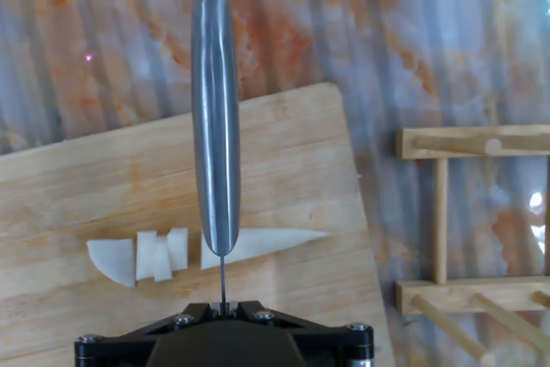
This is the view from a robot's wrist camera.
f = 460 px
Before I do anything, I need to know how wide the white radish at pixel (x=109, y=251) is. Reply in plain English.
The width of the white radish at pixel (x=109, y=251) is 2.7 centimetres.
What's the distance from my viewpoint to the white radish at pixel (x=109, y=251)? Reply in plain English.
In this image, the depth of the white radish at pixel (x=109, y=251) is roughly 32.4 centimetres.
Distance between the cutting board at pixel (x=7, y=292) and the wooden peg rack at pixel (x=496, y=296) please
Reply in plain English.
The estimated distance from the wooden peg rack at pixel (x=496, y=296) to the cutting board at pixel (x=7, y=292) is 35.5 centimetres.
